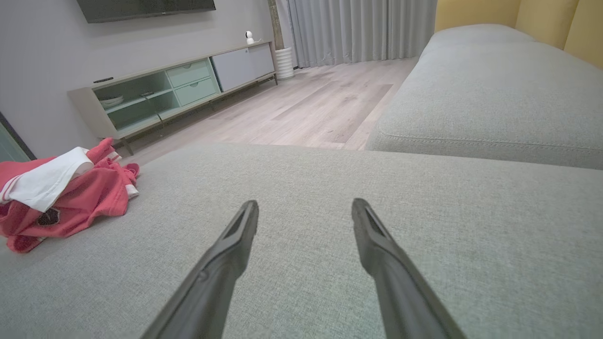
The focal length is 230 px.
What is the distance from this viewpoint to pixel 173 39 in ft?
6.92

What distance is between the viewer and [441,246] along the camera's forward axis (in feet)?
0.60

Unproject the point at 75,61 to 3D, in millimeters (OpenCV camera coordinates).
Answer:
(-1609, -905, 1563)

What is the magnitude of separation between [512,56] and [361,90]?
55.90 inches

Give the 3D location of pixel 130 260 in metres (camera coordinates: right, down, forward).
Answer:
(-0.182, 0.076, 0.241)

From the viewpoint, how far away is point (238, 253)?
81mm

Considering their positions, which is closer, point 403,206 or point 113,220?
point 403,206

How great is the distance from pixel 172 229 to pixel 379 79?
245.4 cm

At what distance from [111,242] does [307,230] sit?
243 mm

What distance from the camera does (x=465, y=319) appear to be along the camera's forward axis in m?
0.14

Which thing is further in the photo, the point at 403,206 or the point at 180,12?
the point at 180,12

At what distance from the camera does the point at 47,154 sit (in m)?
1.51

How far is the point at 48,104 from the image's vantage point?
1479mm

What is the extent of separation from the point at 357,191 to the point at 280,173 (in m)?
0.12

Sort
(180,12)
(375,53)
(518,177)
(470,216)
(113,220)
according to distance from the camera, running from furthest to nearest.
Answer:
1. (375,53)
2. (180,12)
3. (113,220)
4. (518,177)
5. (470,216)

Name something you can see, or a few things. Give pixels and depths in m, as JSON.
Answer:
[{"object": "garment", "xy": [71, 197], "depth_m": 0.305}]

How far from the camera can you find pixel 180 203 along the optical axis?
31.1 cm

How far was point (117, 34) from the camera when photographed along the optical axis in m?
1.75
